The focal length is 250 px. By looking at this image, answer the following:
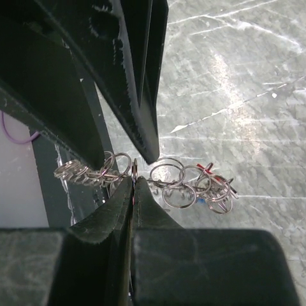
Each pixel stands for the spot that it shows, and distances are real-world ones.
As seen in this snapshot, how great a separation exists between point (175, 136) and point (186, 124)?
0.03m

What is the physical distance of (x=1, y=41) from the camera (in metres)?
0.09

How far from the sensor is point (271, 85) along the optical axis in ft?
1.16

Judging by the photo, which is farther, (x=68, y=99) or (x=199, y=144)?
(x=199, y=144)

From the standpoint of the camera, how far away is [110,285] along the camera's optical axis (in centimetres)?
6.4

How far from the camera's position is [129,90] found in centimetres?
9.5

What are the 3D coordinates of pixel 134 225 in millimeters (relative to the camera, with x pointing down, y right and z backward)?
(23, -6, -80)

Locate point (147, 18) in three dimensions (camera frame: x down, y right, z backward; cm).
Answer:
(-5.5, -0.2, -10.1)

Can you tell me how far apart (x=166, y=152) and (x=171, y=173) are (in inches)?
1.33

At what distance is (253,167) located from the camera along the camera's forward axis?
0.34m

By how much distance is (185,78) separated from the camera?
1.304ft

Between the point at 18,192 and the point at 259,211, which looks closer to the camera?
the point at 259,211

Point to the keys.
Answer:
[212, 190]

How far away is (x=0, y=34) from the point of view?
87 mm

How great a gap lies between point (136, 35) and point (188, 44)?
33.6cm

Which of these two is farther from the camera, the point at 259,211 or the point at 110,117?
the point at 110,117

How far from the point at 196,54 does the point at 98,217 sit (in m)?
0.37

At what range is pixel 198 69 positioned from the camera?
1.290ft
